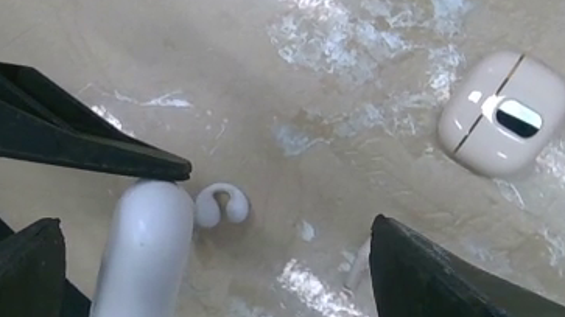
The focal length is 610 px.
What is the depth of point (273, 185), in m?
0.318
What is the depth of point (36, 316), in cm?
12.4
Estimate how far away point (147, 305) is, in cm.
19.0
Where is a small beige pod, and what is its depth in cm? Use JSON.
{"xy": [503, 114], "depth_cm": 26.3}
